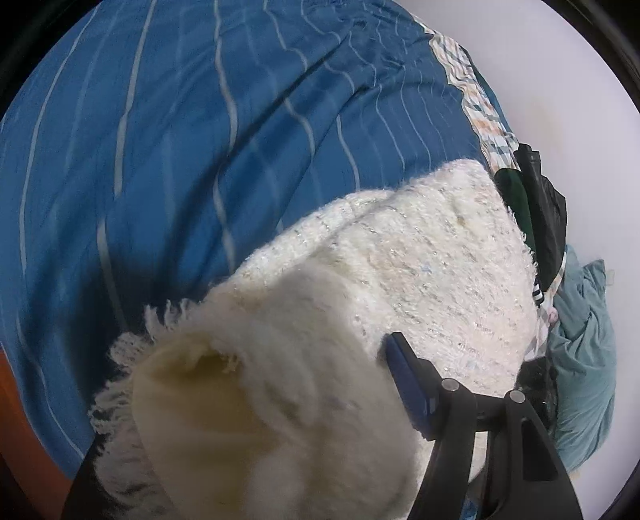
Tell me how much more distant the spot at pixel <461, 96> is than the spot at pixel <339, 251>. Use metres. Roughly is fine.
0.25m
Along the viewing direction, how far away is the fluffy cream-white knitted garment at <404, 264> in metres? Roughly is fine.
0.13m
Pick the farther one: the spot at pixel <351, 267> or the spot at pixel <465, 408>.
the spot at pixel <351, 267>
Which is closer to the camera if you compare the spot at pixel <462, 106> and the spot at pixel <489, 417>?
the spot at pixel <489, 417>
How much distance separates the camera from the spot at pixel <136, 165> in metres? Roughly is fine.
0.08m
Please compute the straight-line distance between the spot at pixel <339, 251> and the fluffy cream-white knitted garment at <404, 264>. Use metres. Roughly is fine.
0.04m
